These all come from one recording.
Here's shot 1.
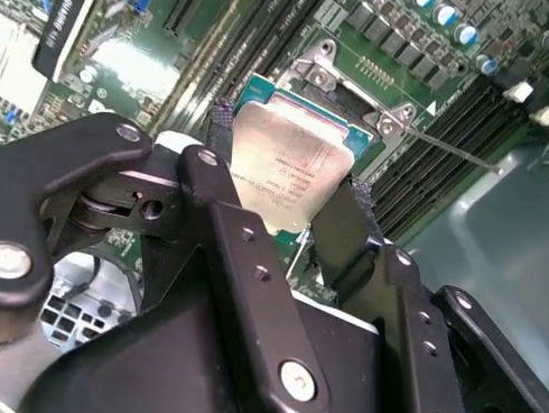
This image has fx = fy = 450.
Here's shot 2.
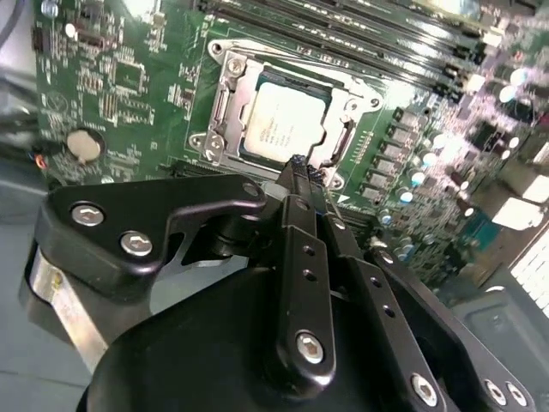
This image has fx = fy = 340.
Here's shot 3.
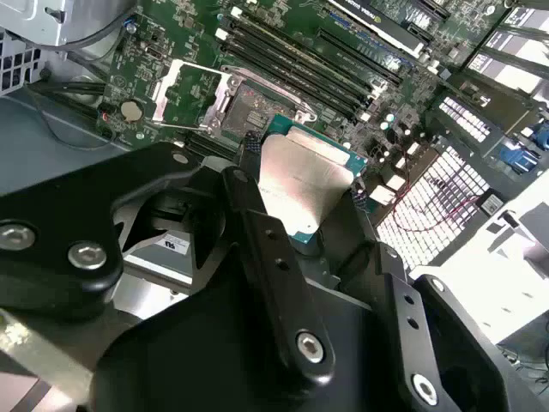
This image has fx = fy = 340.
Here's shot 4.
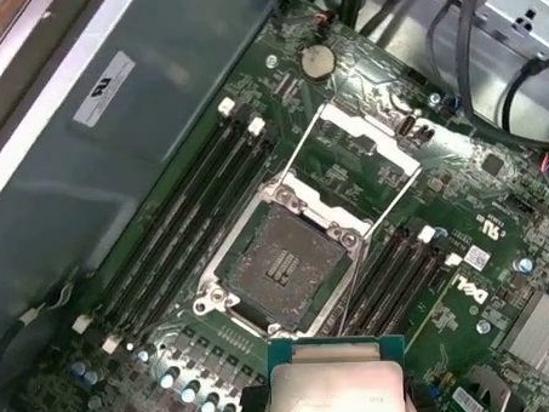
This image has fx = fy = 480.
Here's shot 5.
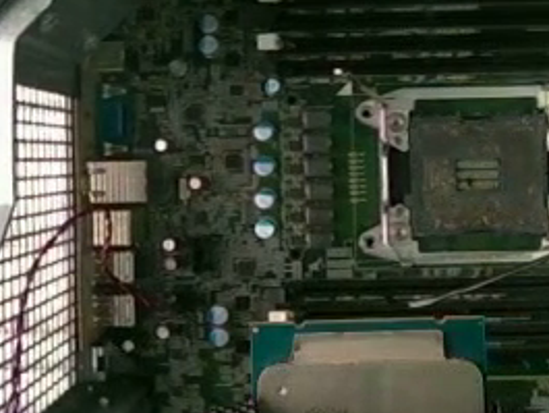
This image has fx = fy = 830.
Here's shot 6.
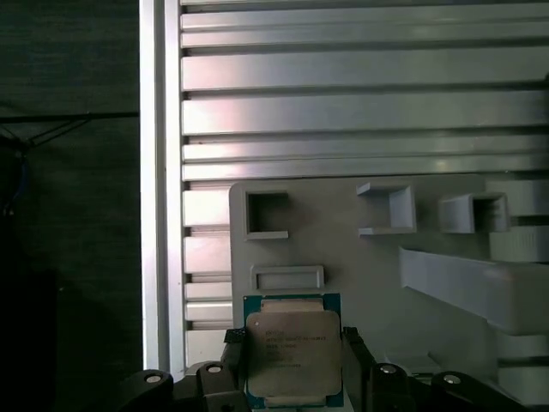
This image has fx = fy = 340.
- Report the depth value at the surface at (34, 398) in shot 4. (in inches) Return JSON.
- {"value_in": 11.5}
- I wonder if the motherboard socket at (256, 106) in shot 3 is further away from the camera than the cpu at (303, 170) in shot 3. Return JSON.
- {"value": true}
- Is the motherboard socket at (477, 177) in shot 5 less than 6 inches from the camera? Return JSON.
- {"value": false}
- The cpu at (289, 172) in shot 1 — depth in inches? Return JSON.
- {"value_in": 5.9}
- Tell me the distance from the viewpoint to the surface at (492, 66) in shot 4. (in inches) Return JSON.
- {"value_in": 11.9}
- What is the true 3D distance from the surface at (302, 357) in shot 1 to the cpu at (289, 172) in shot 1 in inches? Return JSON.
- {"value_in": 3.5}
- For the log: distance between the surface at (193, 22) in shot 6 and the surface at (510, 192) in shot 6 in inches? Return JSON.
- {"value_in": 12.5}
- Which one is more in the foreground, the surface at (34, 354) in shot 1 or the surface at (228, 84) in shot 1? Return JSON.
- {"value": "surface at (34, 354) in shot 1"}
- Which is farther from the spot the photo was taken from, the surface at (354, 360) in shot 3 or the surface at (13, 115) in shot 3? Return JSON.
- {"value": "surface at (13, 115) in shot 3"}
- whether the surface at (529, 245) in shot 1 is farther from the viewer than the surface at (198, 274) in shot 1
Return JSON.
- {"value": true}
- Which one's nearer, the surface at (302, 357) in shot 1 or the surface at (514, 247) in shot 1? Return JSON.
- {"value": "surface at (302, 357) in shot 1"}
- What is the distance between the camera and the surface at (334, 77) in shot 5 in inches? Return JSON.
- {"value_in": 13.9}
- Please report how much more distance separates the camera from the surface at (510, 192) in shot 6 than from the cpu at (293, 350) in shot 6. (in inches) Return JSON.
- {"value_in": 5.5}
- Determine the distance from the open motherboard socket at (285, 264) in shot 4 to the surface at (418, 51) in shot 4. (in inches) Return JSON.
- {"value_in": 6.3}
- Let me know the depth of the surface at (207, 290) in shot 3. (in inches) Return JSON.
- {"value_in": 2.9}
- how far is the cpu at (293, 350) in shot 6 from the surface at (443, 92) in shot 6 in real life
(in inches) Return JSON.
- {"value_in": 10.3}
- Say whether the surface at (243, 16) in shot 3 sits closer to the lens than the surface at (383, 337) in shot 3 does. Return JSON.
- {"value": false}
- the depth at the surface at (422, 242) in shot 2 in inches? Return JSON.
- {"value_in": 9.8}
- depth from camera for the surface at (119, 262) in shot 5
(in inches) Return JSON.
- {"value_in": 13.8}
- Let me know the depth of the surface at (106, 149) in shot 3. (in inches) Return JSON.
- {"value_in": 13.7}
